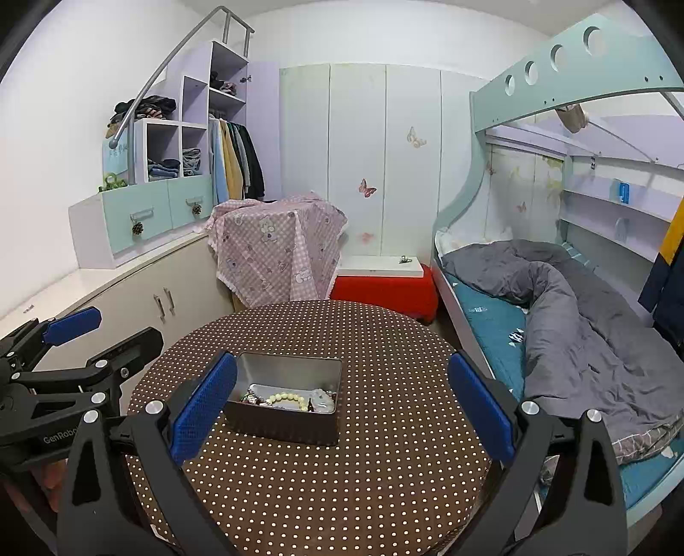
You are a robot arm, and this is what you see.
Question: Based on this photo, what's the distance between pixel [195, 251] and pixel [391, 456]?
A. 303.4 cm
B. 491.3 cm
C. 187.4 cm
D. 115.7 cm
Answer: D. 115.7 cm

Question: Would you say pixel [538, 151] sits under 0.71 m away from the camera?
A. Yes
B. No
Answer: B. No

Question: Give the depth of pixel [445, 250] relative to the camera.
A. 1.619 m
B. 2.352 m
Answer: A. 1.619 m

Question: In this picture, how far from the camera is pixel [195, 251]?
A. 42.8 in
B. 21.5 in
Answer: A. 42.8 in

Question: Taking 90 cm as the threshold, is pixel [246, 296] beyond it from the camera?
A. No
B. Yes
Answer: B. Yes

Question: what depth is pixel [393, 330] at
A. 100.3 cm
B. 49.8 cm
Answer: B. 49.8 cm

